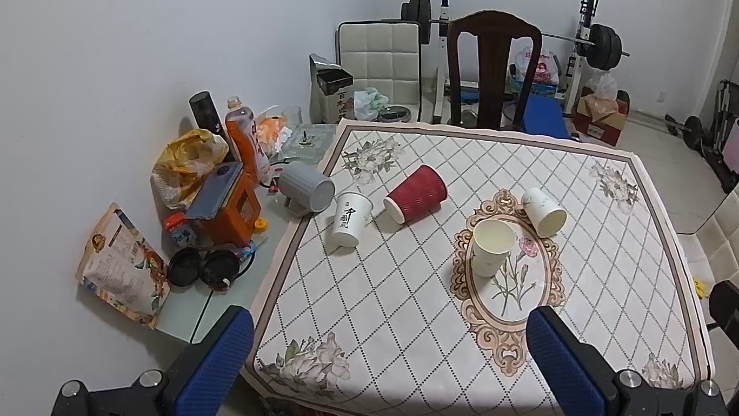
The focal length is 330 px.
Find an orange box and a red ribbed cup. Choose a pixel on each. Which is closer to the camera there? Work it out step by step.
Orange box: at (225, 208), depth ≈ 59.2 cm
Red ribbed cup: at (415, 194), depth ≈ 66.5 cm
Comparison: 59.2 < 66.5
Closer: orange box
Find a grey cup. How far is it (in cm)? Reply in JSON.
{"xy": [306, 188], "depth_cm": 68.4}
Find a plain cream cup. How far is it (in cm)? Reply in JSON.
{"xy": [492, 245], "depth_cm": 54.0}
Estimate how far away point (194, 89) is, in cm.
67.1
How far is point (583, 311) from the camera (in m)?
0.527
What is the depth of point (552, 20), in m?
1.982
